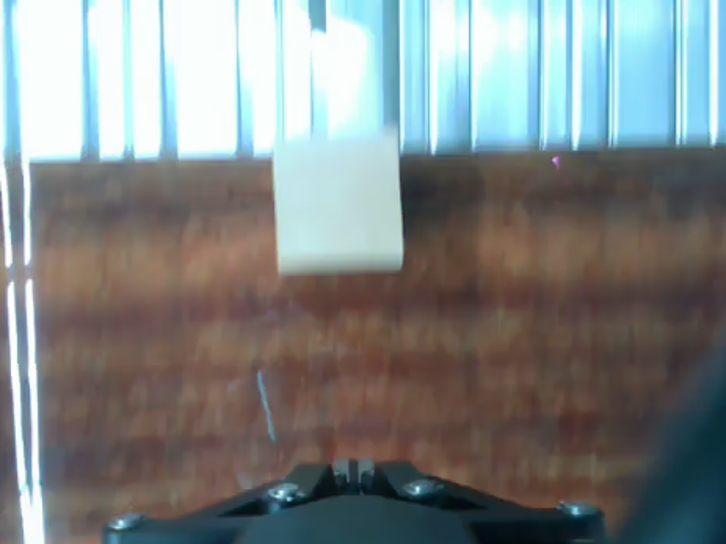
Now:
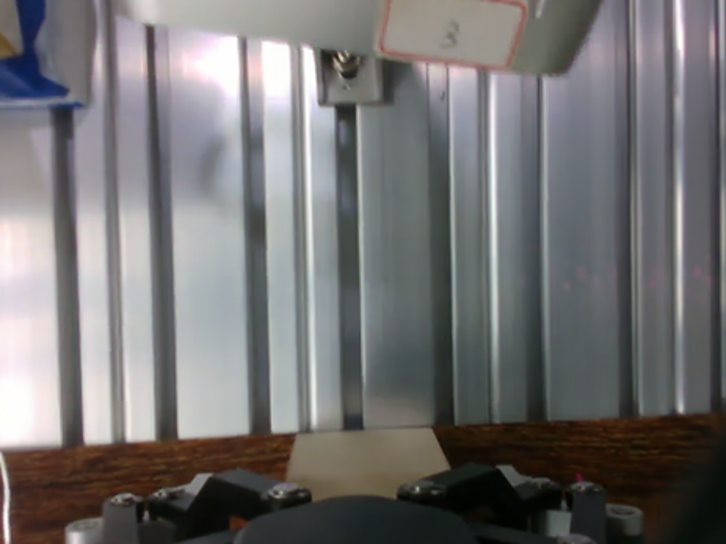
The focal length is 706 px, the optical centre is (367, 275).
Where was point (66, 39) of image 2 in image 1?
out of view
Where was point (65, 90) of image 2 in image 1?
out of view
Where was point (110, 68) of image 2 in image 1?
out of view
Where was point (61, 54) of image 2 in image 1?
out of view
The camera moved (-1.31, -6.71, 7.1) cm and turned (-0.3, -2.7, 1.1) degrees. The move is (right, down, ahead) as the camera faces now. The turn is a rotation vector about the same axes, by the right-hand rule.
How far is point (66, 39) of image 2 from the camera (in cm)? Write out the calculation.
Match in image 1: out of view, so can't triangulate
Estimated depth: about 28.0 cm
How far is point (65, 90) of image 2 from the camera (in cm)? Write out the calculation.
Match in image 1: out of view, so can't triangulate
Estimated depth: about 28.1 cm
